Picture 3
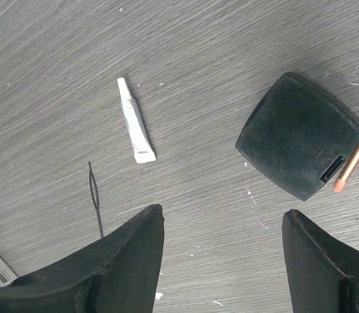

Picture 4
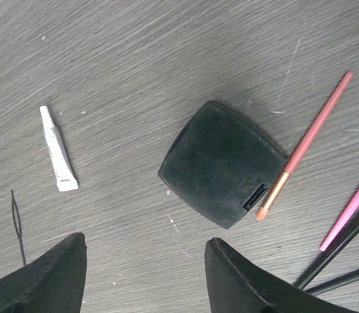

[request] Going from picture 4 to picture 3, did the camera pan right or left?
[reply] left
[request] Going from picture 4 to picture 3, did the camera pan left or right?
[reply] left
